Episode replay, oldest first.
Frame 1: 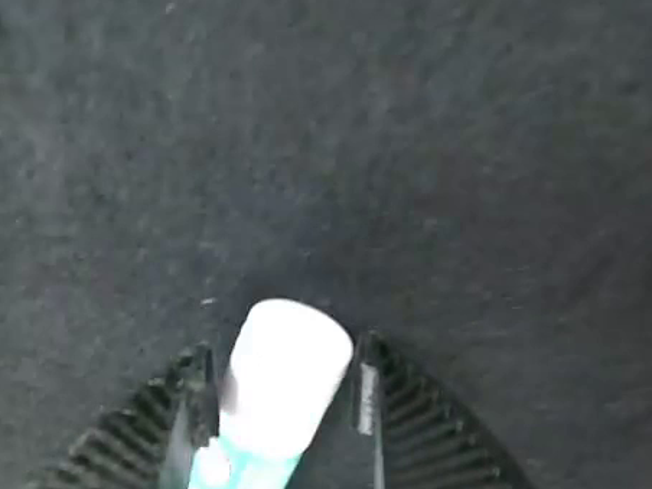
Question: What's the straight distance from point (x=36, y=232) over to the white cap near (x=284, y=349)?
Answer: Approximately 5.0 centimetres.

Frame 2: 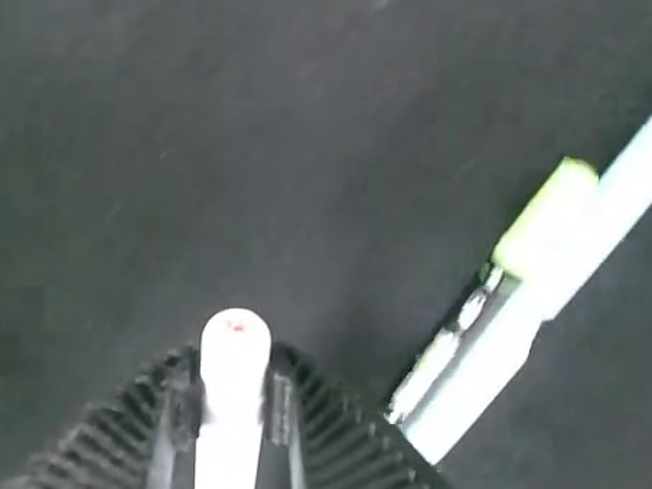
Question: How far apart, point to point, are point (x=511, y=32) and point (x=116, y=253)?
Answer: 10.2 centimetres or so.

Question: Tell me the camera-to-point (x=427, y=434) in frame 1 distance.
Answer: About 10.1 centimetres from the camera.

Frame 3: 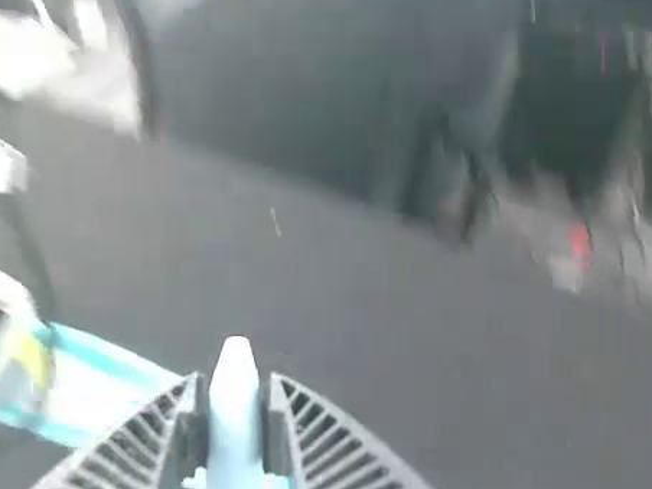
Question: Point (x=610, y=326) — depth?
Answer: 48.0 centimetres or so.

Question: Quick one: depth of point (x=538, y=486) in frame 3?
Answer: The depth is 39.0 centimetres.

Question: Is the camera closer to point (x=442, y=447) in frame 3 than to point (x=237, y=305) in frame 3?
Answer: Yes.

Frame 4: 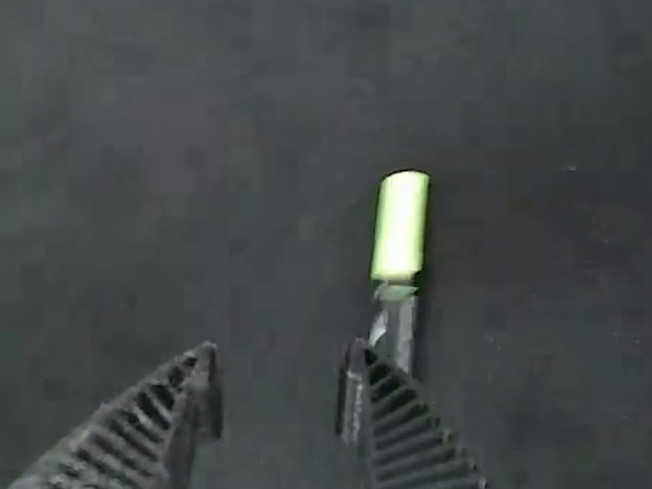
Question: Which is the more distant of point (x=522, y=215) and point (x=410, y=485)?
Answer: Point (x=522, y=215), by depth.

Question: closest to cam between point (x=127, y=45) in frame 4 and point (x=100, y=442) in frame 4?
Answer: point (x=100, y=442) in frame 4

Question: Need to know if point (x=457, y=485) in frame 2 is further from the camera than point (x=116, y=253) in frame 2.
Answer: Yes.

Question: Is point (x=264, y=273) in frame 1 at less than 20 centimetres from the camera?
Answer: Yes.

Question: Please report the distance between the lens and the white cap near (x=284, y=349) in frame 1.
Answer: The depth is 11.8 centimetres.

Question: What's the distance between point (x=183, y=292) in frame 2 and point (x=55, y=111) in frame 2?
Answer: Just about 5.3 centimetres.

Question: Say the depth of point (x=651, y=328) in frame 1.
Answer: The camera is 12.6 centimetres from point (x=651, y=328) in frame 1.

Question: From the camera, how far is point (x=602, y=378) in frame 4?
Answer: Close to 17.8 centimetres.

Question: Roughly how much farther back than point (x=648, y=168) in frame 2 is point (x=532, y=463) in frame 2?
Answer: Around 4.2 centimetres, I think.

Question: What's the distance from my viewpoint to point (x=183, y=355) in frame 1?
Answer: Maybe 12.2 centimetres.

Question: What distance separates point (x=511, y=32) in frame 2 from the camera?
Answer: Somewhere near 14.0 centimetres.

